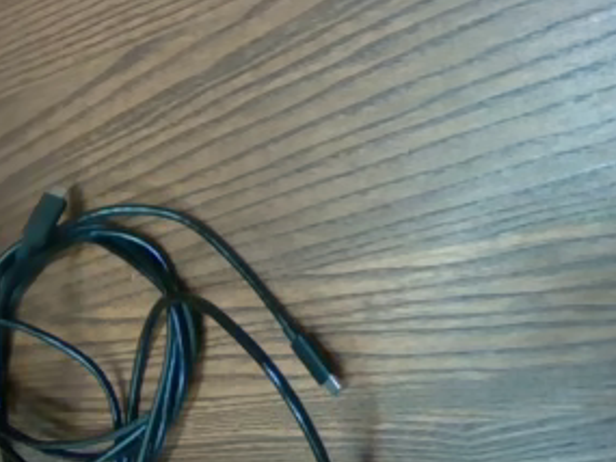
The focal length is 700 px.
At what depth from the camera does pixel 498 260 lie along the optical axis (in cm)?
26.9

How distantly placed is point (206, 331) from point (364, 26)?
0.155 meters

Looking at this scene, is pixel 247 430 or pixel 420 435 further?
pixel 247 430

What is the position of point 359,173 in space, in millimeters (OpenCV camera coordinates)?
(22, -23, 292)

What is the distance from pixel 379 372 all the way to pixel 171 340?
100 millimetres

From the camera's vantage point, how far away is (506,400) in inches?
10.67

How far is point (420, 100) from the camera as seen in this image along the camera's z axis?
27.8cm

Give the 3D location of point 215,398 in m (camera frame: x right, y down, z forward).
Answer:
(-0.044, 0.080, 0.333)

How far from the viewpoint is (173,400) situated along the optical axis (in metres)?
0.334

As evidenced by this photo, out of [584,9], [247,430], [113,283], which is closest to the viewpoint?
[584,9]

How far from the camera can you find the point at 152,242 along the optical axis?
13.45 inches

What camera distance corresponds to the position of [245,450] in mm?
328

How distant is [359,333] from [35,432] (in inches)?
8.17

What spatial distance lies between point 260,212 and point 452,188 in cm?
8.8

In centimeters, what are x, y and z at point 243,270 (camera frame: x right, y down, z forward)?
(-2.9, 1.8, 31.7)

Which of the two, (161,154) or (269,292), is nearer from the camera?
(269,292)

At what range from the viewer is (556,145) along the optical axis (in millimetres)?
256

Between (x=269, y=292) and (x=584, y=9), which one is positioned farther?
(x=269, y=292)

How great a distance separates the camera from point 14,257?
14.79 inches

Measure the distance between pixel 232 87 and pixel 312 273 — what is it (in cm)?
9.0

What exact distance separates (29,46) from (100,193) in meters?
0.086

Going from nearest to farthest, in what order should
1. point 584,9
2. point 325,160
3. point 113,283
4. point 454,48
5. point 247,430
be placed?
1. point 584,9
2. point 454,48
3. point 325,160
4. point 247,430
5. point 113,283

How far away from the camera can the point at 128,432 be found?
348 mm
